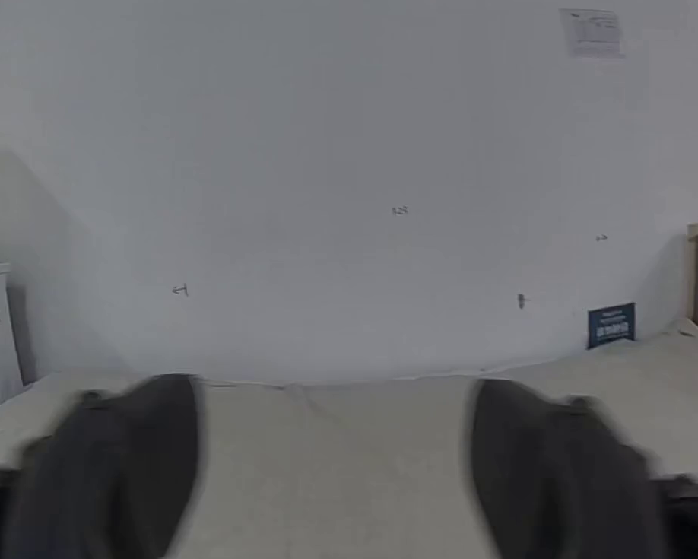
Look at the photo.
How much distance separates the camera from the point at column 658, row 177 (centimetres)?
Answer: I'd say 112.7 centimetres.
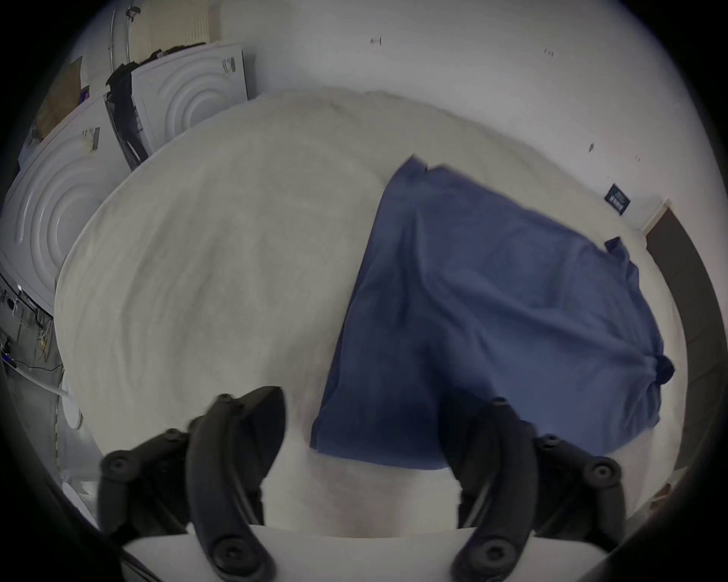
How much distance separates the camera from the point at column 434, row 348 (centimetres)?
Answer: I'd say 13.2 centimetres.
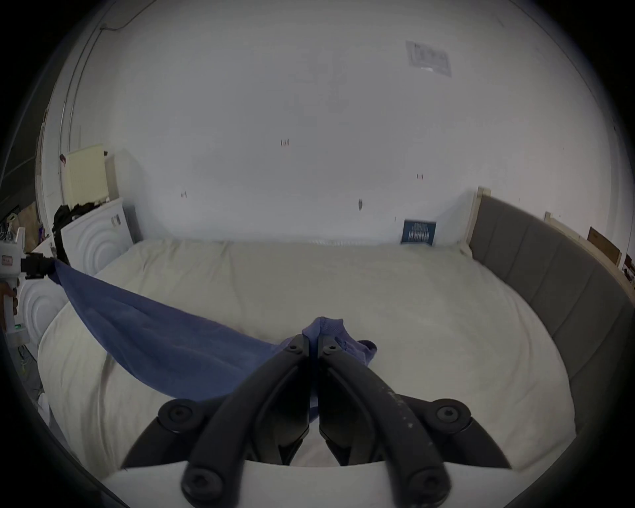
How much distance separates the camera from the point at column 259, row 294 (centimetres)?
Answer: I'd say 52.4 centimetres.
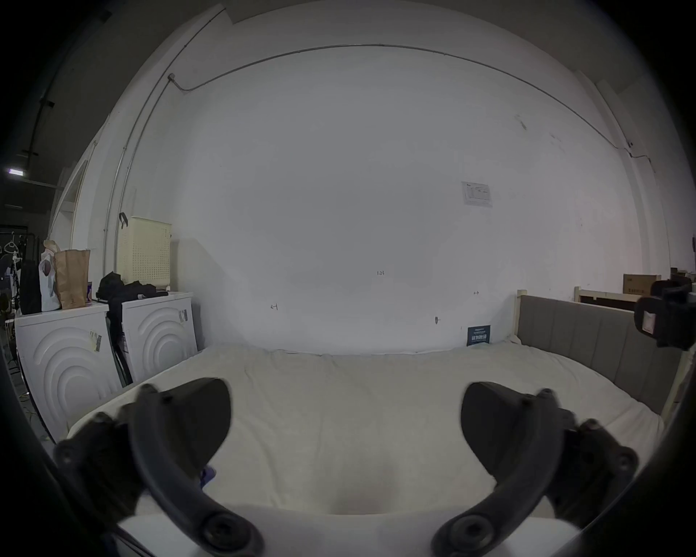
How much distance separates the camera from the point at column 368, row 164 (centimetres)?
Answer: I'd say 115.1 centimetres.
